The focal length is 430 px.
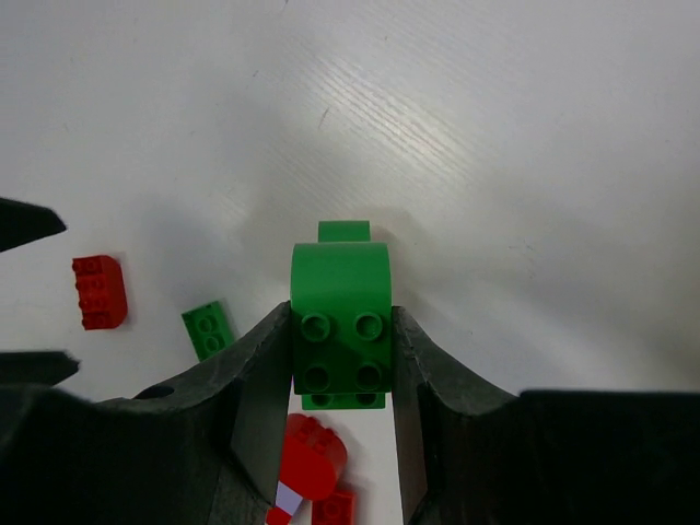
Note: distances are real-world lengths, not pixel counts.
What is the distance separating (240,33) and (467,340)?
0.916 feet

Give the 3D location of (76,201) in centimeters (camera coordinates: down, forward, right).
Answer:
(-5.2, 37.4, -24.8)

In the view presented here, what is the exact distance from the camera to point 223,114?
0.327m

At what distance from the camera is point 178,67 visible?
13.06 inches

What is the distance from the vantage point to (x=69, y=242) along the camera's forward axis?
38.1 cm

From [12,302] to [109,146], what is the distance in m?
0.192

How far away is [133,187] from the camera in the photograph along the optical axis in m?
0.356

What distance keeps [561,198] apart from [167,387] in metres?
0.266

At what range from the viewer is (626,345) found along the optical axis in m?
0.277

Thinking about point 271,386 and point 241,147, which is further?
point 241,147

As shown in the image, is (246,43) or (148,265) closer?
(246,43)

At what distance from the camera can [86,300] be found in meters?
0.359

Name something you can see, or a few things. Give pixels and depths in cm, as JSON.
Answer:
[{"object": "green brick", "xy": [342, 328], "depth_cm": 13.8}]

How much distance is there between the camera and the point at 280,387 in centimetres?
11.6

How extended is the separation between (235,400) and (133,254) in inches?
13.29

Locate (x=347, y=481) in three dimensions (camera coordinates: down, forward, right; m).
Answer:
(0.177, 0.341, -0.009)

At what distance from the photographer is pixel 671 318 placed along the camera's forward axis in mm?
269

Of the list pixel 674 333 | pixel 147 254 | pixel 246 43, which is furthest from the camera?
pixel 147 254
